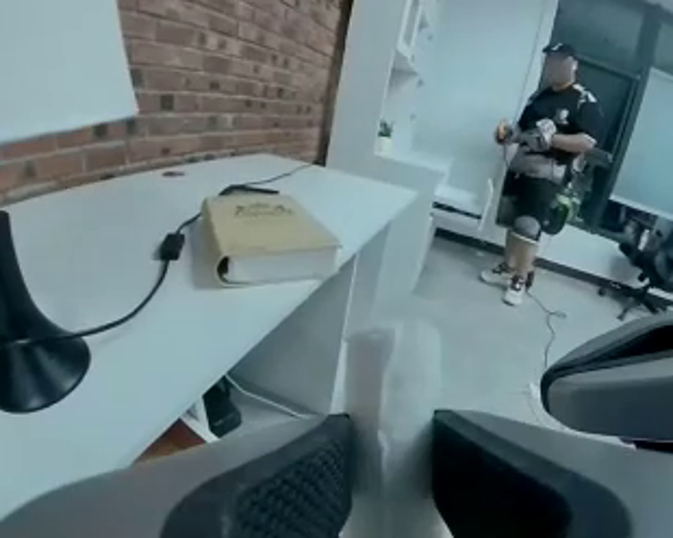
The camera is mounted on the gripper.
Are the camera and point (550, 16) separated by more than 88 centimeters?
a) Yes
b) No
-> a
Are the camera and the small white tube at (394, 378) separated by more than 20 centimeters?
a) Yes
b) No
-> b
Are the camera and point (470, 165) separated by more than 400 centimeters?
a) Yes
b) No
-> b
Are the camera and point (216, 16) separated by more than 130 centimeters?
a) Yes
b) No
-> b
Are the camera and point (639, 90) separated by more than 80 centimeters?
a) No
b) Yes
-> b
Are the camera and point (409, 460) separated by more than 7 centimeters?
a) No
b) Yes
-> b
